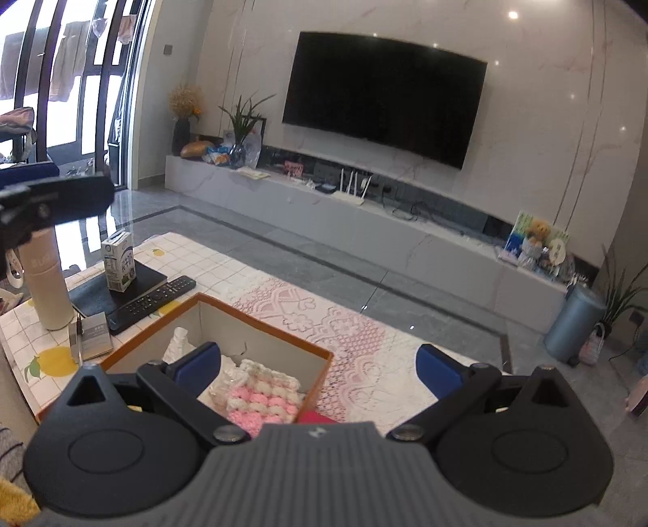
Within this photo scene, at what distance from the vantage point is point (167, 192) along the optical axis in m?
2.305

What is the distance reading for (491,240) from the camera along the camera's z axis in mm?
1683

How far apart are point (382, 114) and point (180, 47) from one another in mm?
1906

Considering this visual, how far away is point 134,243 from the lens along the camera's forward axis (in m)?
1.533

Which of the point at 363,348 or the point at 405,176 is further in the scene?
the point at 405,176

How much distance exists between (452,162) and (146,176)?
2465 mm

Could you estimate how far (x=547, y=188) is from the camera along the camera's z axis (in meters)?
1.393

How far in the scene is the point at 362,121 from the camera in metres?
1.657

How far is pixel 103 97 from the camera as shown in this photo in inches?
65.49

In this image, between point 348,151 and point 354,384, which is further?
point 348,151

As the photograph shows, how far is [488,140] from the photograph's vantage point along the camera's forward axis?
1461mm

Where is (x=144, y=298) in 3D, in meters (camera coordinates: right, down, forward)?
(-0.349, 0.051, 0.530)

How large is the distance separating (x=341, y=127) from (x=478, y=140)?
0.842m

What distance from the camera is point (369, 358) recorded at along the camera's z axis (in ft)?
1.762

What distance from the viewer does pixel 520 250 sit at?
1.568 m

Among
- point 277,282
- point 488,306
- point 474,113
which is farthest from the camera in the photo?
point 488,306

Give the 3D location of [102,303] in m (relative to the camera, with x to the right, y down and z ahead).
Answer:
(-0.427, 0.060, 0.483)

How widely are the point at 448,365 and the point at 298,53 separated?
2128mm

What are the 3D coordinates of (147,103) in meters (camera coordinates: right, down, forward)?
(-1.460, -1.434, 1.957)

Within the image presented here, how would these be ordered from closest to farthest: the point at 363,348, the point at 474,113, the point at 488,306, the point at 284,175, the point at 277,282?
the point at 363,348
the point at 277,282
the point at 474,113
the point at 488,306
the point at 284,175

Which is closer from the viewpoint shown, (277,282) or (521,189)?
(277,282)

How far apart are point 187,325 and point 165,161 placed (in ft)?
8.522

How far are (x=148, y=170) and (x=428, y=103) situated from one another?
7.607 ft
